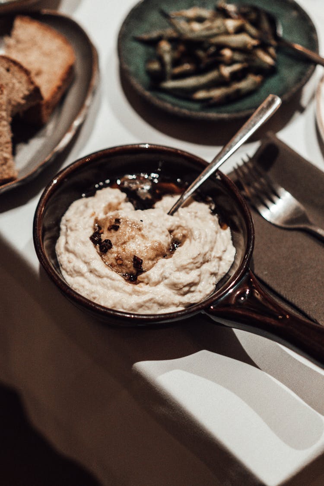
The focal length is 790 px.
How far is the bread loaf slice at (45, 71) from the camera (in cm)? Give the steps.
Edge pixels: (17, 15), (61, 98)
Real size across the line of sight: about 6.8 cm
Apparent size = sqrt((61 - 17)^2 + (98 - 15)^2) = 94 px
Distance = focal length * real size / apparent size = 790 * 6.8 / 94 = 57.1 cm
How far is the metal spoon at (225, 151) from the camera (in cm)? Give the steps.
Edge pixels: (277, 95), (172, 215)
Real size across the line of sight: about 10.0 cm
Apparent size = sqrt((277 - 172)^2 + (215 - 95)^2) = 159 px
Distance = focal length * real size / apparent size = 790 * 10.0 / 159 = 49.7 cm
